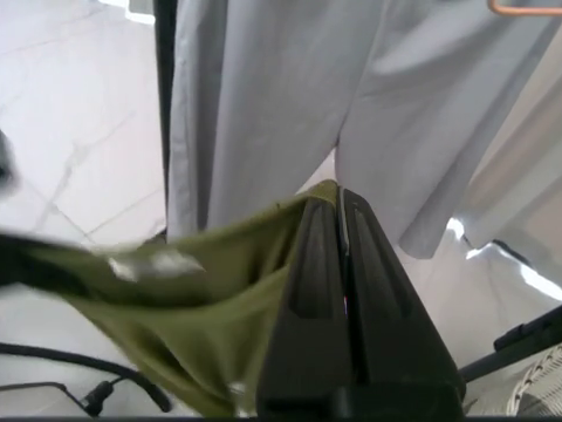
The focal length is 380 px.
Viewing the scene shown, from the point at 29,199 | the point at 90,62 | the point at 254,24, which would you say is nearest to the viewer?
the point at 254,24

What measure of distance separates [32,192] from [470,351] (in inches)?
51.47

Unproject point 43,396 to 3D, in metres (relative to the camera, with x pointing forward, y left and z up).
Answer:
(0.789, 0.484, -0.379)

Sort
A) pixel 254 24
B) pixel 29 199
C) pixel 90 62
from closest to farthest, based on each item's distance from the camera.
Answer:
pixel 254 24 → pixel 29 199 → pixel 90 62

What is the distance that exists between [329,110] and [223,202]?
193mm

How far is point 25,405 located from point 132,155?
0.72m

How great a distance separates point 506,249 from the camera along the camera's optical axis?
1.28 meters

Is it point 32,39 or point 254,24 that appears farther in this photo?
point 32,39

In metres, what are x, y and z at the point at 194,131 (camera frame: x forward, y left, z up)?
(0.437, 0.098, 0.090)

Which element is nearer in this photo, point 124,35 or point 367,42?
point 367,42

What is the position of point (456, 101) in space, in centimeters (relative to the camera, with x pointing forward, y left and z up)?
(51.5, -24.4, 15.3)

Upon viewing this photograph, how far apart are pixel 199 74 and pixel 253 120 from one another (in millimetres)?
92

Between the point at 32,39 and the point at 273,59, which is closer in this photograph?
the point at 273,59

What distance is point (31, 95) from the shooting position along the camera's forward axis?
1281 millimetres

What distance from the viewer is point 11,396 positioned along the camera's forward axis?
77.4 centimetres

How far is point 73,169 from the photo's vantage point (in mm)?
1145

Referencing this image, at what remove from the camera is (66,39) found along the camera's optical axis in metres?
1.48

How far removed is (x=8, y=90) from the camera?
4.164 feet

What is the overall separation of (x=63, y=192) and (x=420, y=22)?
1029mm

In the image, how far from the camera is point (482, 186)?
3.785 feet

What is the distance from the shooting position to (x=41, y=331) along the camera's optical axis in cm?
86.7

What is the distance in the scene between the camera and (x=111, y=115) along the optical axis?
1.30 meters

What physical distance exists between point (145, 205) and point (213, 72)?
812 mm
